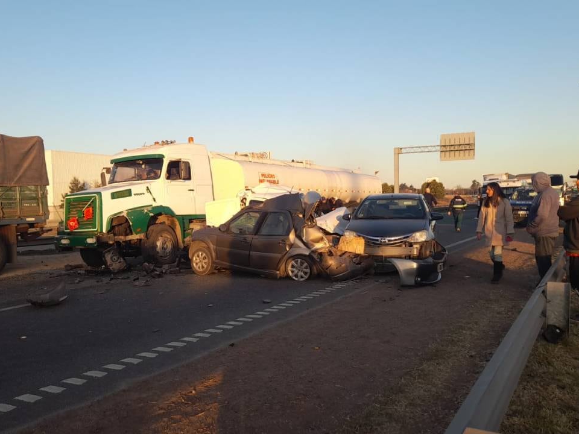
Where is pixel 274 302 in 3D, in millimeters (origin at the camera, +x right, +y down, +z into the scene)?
(-263, 1439, 9149)

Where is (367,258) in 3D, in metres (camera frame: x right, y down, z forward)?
(1.58, 0.85, 11.13)

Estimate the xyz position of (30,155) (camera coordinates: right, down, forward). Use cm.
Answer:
(-665, -157, 1359)

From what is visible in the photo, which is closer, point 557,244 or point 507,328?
point 507,328

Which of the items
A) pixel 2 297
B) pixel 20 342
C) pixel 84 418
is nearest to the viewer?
pixel 84 418

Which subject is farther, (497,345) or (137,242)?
(137,242)

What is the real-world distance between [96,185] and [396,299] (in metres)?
11.0

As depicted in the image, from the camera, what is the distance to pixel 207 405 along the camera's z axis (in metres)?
4.51

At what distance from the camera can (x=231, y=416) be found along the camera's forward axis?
428 cm

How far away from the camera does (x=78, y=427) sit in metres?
4.06

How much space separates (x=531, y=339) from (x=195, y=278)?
8.42 meters

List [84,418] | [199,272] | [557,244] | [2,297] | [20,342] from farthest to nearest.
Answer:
1. [557,244]
2. [199,272]
3. [2,297]
4. [20,342]
5. [84,418]

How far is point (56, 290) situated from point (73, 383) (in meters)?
4.40

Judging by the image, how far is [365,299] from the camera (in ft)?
30.1

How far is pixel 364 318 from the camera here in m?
7.73

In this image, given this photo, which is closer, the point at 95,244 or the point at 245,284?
the point at 245,284

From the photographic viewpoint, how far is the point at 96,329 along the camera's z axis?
7.37 metres

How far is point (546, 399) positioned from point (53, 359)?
4923 millimetres

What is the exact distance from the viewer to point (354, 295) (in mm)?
9637

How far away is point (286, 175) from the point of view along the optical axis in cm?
2212

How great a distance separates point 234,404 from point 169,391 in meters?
0.71

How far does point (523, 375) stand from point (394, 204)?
810 cm

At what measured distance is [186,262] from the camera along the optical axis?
14.7m
